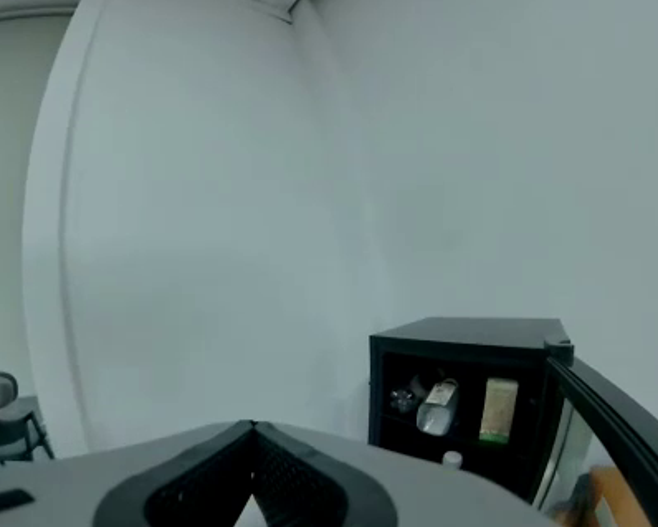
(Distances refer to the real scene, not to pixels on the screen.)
Between point (x=349, y=199) and point (x=374, y=129), the distance is 0.28m.
Between point (x=147, y=149) and point (x=149, y=275), the distance is 0.37m.
Between point (x=409, y=218) and point (x=230, y=354), the distance is 0.72m.
Point (x=374, y=129) sits 0.94m from the camera.
